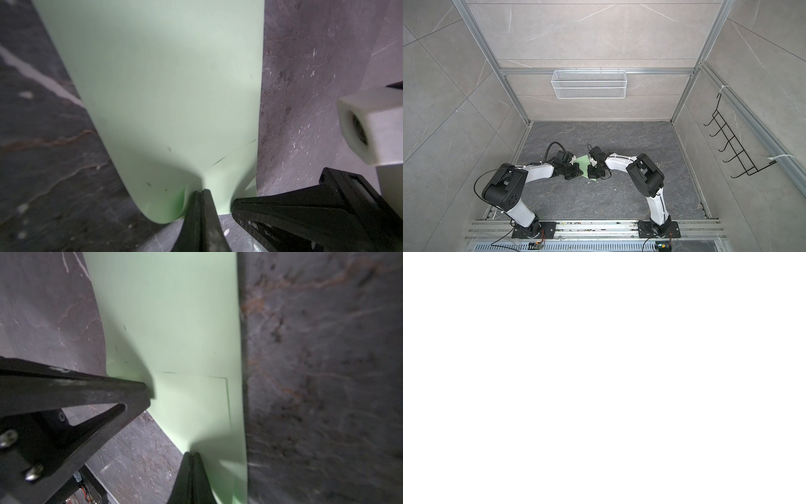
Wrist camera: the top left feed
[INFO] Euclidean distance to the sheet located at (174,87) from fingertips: 7.1 cm
